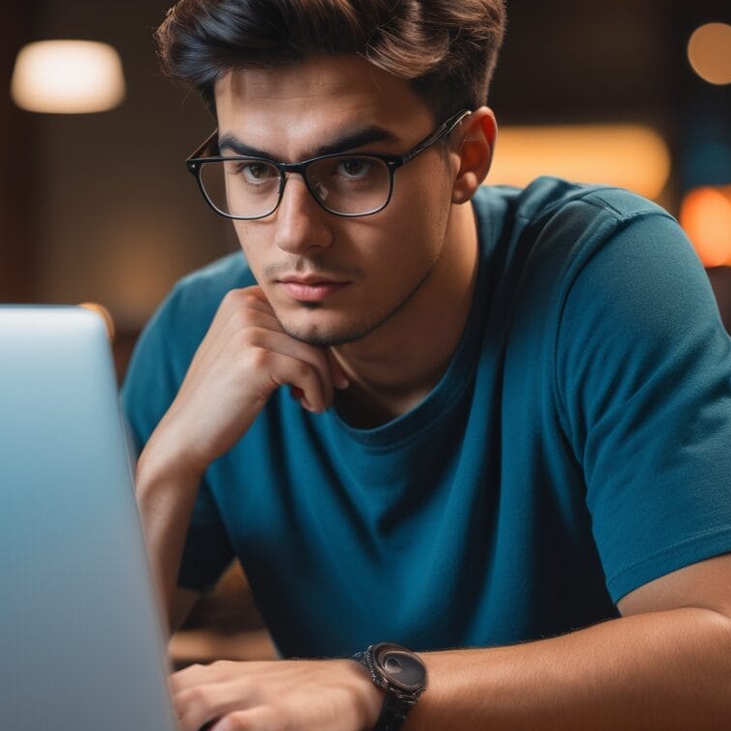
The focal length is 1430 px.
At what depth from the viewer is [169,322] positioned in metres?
1.87

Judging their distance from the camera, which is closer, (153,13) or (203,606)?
(203,606)

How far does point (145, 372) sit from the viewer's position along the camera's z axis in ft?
6.18

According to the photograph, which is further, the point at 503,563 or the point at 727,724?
the point at 503,563

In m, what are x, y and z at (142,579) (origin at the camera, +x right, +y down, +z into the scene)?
(-0.13, 0.13, 0.86)

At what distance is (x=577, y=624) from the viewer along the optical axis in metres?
1.62

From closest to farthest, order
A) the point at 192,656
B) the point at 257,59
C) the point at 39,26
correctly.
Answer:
the point at 257,59, the point at 192,656, the point at 39,26

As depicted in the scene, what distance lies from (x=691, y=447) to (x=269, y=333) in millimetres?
504

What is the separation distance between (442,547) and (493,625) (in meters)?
0.10

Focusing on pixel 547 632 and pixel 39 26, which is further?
pixel 39 26

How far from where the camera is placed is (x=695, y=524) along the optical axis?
128 centimetres

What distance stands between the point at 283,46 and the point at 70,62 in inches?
179

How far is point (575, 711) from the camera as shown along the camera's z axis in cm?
114

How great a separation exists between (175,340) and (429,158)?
0.49m

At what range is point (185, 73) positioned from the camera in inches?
61.7

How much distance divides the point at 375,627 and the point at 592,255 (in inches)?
19.5

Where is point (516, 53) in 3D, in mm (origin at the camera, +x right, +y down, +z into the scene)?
(891, -1841, 8384)

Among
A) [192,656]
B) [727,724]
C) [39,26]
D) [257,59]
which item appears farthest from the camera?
[39,26]

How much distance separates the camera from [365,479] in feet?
5.30

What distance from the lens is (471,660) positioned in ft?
3.88

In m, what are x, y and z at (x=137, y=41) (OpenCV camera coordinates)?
(-1.32, -1.87, 8.20)

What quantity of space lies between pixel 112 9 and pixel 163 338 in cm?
679

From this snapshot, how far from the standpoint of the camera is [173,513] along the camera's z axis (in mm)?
1594
